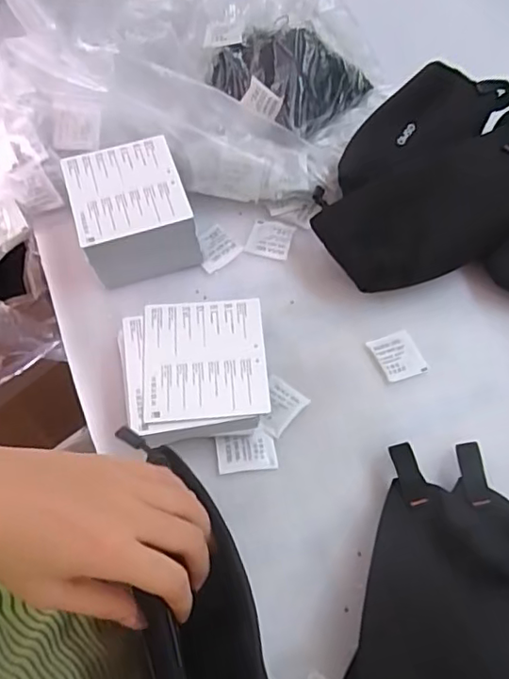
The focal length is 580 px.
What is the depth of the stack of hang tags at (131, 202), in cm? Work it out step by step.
Edge pixels: (115, 146), (148, 278)
Real span: about 11.7 cm
Span in pixels = sqrt((148 - 115)^2 + (278 - 146)^2) = 136 px
Depth = focal length * real span / span in pixels = 580 * 11.7 / 136 = 49.9 cm
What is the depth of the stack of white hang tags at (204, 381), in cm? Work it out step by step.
Edge pixels: (122, 371), (267, 371)
Real span: about 11.1 cm
Span in pixels = 267 - 122 = 145 px
Depth = focal length * real span / span in pixels = 580 * 11.1 / 145 = 44.4 cm
